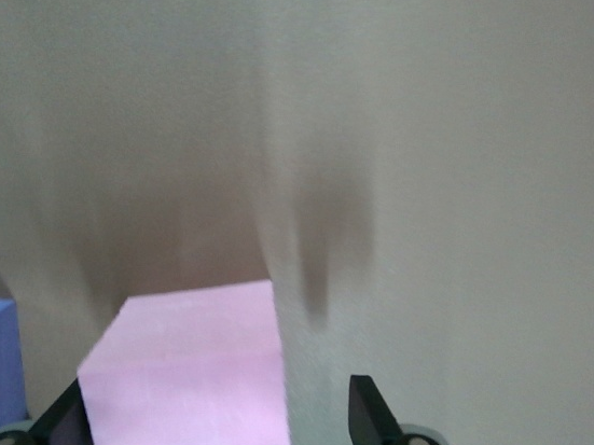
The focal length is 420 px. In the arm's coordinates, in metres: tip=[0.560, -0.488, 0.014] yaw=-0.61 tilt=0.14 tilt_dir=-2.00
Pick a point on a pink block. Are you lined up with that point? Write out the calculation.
Pink block: at (182, 384)
Where the gripper would land: (226, 398)
Offset right in the image ≈ -0.011 m
Offset up in the image ≈ 0.029 m
Image right, in the arm's axes = (cos(yaw), sin(yaw)) = (cos(-0.61), sin(-0.61)) = (0.820, -0.573)
Image up, in the arm's axes = (-sin(yaw), cos(yaw)) = (0.573, 0.820)
Move = offset right * image right + offset up * image up = -0.011 * (0.820, -0.573) + 0.029 * (0.573, 0.820) = (0.008, 0.030) m
Target = tip + move = (0.560, -0.488) + (0.008, 0.030) = (0.568, -0.458) m
Length of the move = sqrt(0.008^2 + 0.030^2) = 0.031 m
Lined up (within 0.02 m)? 0.031 >= 0.02, so no
